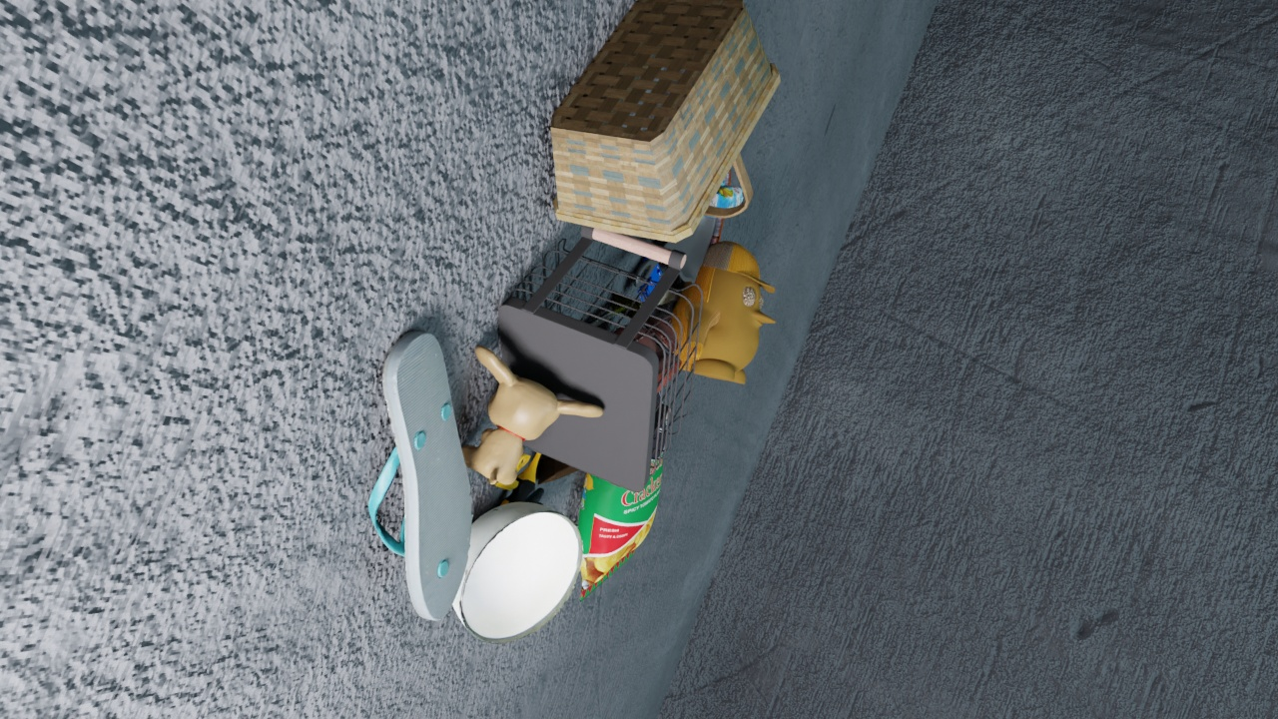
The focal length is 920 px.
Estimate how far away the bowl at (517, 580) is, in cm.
97.1
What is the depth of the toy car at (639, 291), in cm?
118.3
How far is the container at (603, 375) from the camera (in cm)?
93.3
